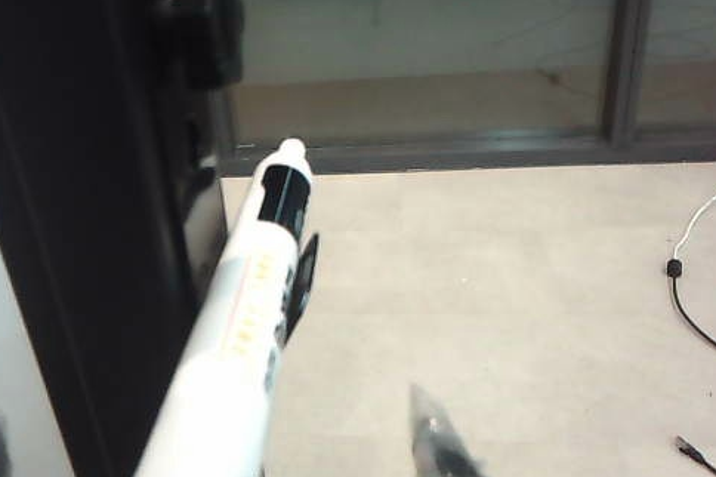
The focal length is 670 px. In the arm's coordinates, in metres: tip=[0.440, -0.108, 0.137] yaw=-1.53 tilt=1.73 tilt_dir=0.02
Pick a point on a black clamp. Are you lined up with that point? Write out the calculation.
Black clamp: at (191, 0)
Spot straight below the gripper: (209, 431)
Offset right in the image ~ 0.003 m
Offset up in the image ~ 0.020 m
Image right, in the arm's axes = (cos(yaw), sin(yaw)) = (cos(-1.53), sin(-1.53)) = (0.041, -0.999)
Image up, in the arm's axes = (-sin(yaw), cos(yaw)) = (0.999, 0.041)
Move = offset right * image right + offset up * image up = 0.003 * (0.041, -0.999) + 0.020 * (0.999, 0.041) = (0.020, -0.002) m
New position = tip + move = (0.440, -0.108) + (0.020, -0.002) = (0.460, -0.110) m
Distance to move = sqrt(0.020**2 + (-0.002)**2) = 0.02010 m
Lined up (within 0.02 m)? 0.02010 >= 0.02, so no
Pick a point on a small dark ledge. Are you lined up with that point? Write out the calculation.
Small dark ledge: at (304, 280)
Spot straight below the gripper: (209, 431)
Offset right in the image ~ 0.015 m
Offset up in the image ~ 0.032 m
Image right, in the arm's axes = (cos(yaw), sin(yaw)) = (cos(-1.53), sin(-1.53)) = (0.041, -0.999)
Image up, in the arm's axes = (-sin(yaw), cos(yaw)) = (0.999, 0.041)
Move = offset right * image right + offset up * image up = 0.015 * (0.041, -0.999) + 0.032 * (0.999, 0.041) = (0.033, -0.014) m
New position = tip + move = (0.440, -0.108) + (0.033, -0.014) = (0.473, -0.122) m
Distance to move = sqrt(0.033**2 + (-0.014)**2) = 0.036 m
Lined up (within 0.02 m)? 0.036 >= 0.02, so no
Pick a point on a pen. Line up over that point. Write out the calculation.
Pen: at (241, 366)
Spot straight below the gripper: (209, 431)
Offset right in the image ~ 0.005 m
Offset up in the image ~ 0.004 m
Image right, in the arm's axes = (cos(yaw), sin(yaw)) = (cos(-1.53), sin(-1.53)) = (0.041, -0.999)
Image up, in the arm's axes = (-sin(yaw), cos(yaw)) = (0.999, 0.041)
Move = offset right * image right + offset up * image up = 0.005 * (0.041, -0.999) + 0.004 * (0.999, 0.041) = (0.004, -0.005) m
New position = tip + move = (0.440, -0.108) + (0.004, -0.005) = (0.444, -0.113) m
Distance to move = sqrt(0.004**2 + (-0.005)**2) = 0.006 m
Lined up before the move (within 0.02 m)? 0.006 < 0.02, so yes
